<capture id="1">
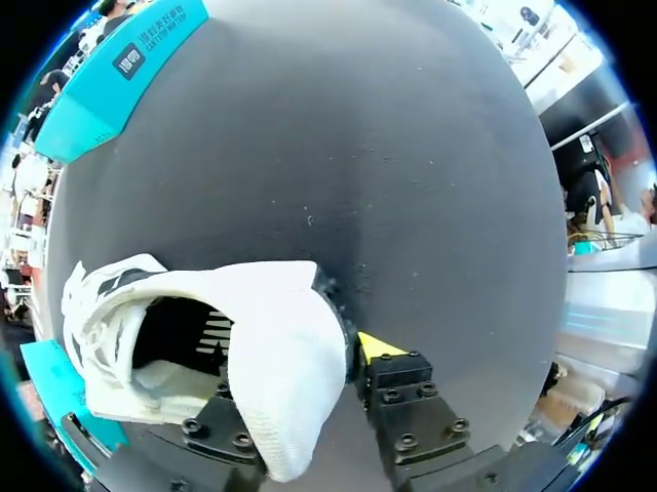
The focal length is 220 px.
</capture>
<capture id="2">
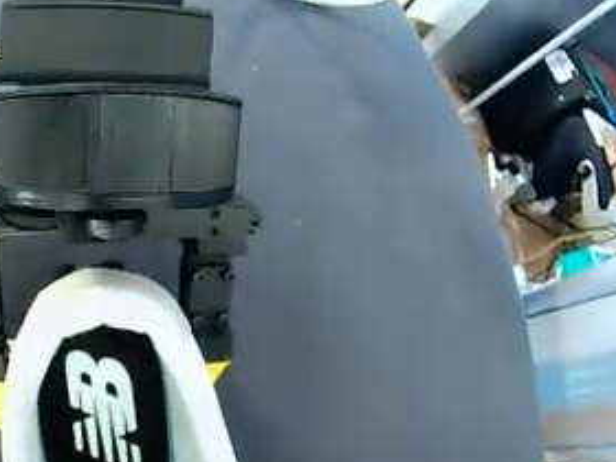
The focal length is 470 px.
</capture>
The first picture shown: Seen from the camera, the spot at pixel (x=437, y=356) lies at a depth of 149mm.
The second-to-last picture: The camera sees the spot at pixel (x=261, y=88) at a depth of 170mm.
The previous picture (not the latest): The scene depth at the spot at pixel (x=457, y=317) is 152mm.
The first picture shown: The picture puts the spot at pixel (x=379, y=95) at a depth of 168mm.
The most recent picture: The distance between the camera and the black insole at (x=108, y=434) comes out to 166mm.
